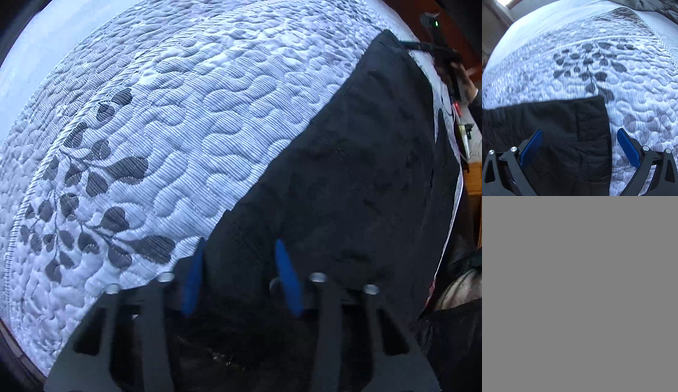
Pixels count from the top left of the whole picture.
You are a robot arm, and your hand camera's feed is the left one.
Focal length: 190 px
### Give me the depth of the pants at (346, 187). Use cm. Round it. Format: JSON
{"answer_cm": 14}

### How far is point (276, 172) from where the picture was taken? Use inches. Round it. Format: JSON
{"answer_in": 6}

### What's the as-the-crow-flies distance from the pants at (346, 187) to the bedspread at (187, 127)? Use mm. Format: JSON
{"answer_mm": 145}

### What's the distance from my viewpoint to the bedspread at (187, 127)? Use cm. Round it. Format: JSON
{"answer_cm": 14}

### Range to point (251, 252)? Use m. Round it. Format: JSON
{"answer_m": 0.13}

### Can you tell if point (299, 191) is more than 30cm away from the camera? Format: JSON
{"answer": false}

